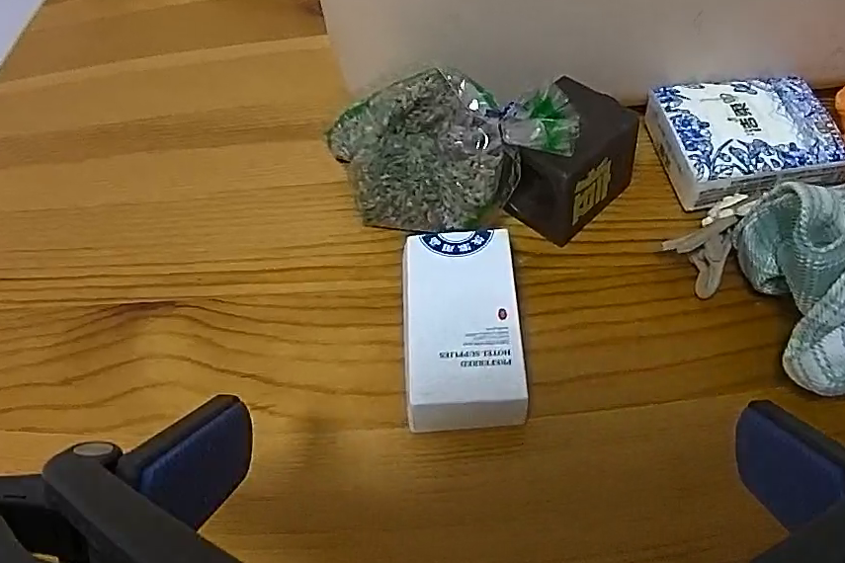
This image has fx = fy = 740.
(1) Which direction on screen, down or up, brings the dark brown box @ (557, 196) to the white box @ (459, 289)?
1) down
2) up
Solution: 1
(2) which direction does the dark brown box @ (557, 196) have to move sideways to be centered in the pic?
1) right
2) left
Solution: 2
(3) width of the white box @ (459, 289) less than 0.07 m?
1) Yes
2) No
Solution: 1
